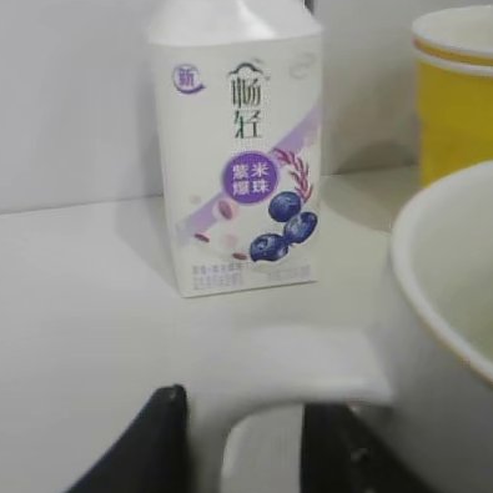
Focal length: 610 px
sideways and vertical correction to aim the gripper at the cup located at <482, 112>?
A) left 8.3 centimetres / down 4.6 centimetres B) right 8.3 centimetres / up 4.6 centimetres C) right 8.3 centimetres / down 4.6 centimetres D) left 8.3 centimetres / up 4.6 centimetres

B) right 8.3 centimetres / up 4.6 centimetres

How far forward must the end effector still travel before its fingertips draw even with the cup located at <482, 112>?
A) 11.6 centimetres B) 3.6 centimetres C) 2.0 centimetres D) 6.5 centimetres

A) 11.6 centimetres

